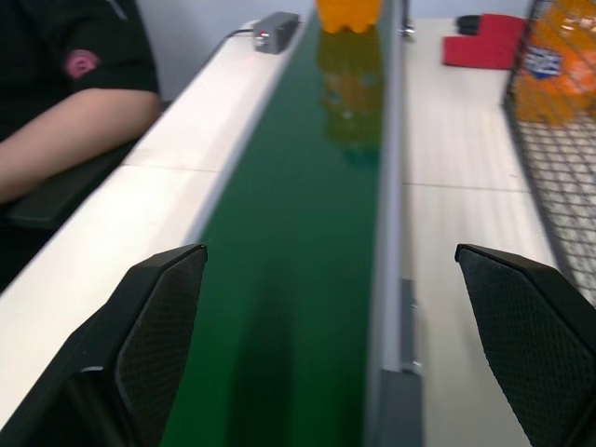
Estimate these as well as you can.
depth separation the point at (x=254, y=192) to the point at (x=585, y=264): 4.2 cm
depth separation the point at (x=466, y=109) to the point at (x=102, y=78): 11.3 cm
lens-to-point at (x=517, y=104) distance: 33.5 cm
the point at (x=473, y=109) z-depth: 35.0 cm
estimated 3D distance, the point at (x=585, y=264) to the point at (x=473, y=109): 19.2 cm
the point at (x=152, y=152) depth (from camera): 35.5 cm
